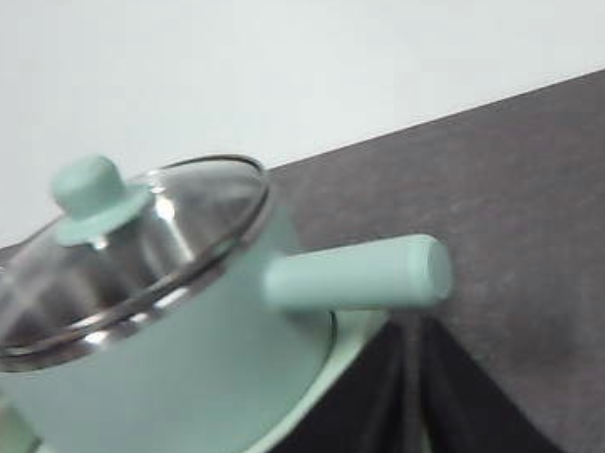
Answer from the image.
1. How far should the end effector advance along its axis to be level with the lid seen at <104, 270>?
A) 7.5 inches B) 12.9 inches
A)
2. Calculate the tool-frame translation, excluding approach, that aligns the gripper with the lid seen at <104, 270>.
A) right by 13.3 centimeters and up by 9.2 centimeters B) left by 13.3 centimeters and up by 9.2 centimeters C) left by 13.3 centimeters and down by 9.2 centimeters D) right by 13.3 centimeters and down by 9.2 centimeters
C)
